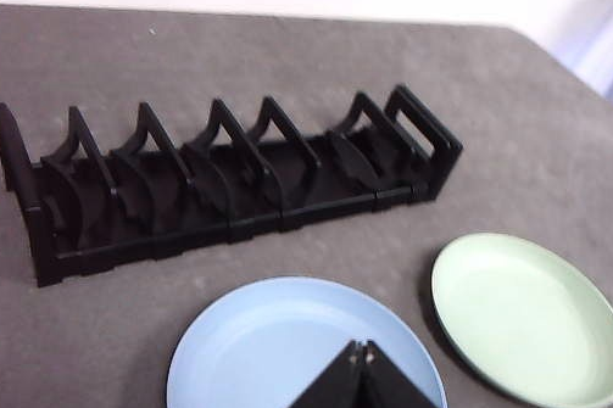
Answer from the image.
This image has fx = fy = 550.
How far ahead along the tool axis is the green plate @ <524, 317> from the TCP? 14.6 in
lateral delta fingertips to the green plate @ <524, 317> Right 6.3 in
